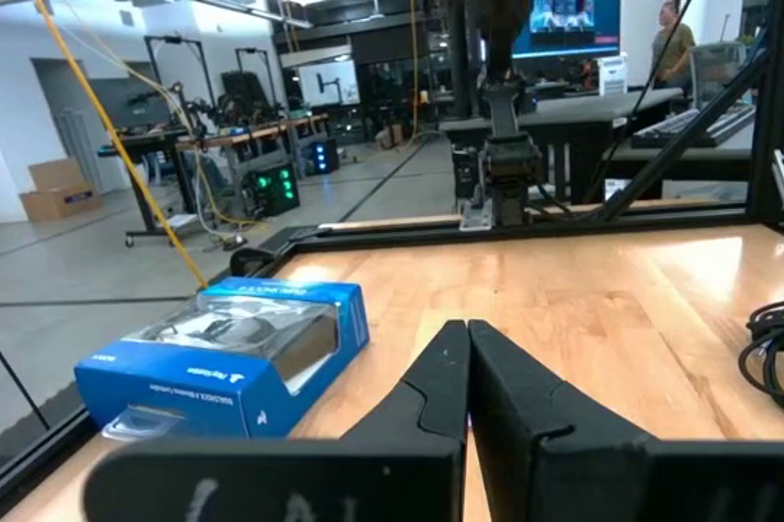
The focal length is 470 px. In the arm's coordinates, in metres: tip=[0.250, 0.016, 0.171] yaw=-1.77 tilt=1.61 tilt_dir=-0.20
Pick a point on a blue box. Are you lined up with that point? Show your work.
Blue box: pixel (218, 390)
Going straight down, the gripper lands: below the picture
Offset right in the picture ≈ -0.165 m
Offset up in the picture ≈ 0.182 m
Picture right, in the arm's axes = (cos(yaw), sin(yaw)) = (cos(-1.77), sin(-1.77)) = (-0.198, -0.980)
Picture up, in the arm's axes = (-sin(yaw), cos(yaw)) = (0.980, -0.198)
Move = offset right × picture right + offset up × picture up = -0.165 × (-0.198, -0.980) + 0.182 × (0.980, -0.198) = (0.211, 0.126) m
New position = tip + move = (0.250, 0.016) + (0.211, 0.126) = (0.461, 0.142) m
Length of the move = √(0.211² + 0.126²) = 0.246 m
Lined up (within 0.02 m)? 0.246 ≥ 0.02, so no
